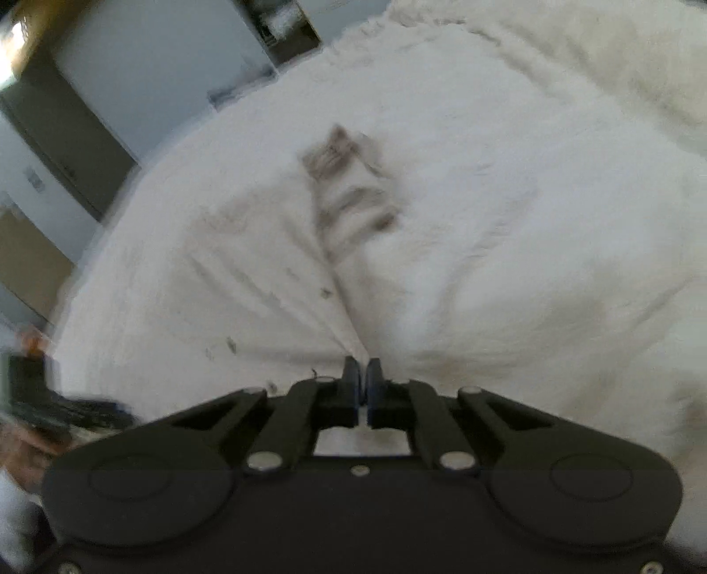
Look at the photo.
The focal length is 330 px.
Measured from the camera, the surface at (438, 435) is 7 centimetres away.
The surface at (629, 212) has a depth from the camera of 19 centimetres.
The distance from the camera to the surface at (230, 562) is 3 centimetres.
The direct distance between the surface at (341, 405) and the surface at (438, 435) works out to 3 centimetres.
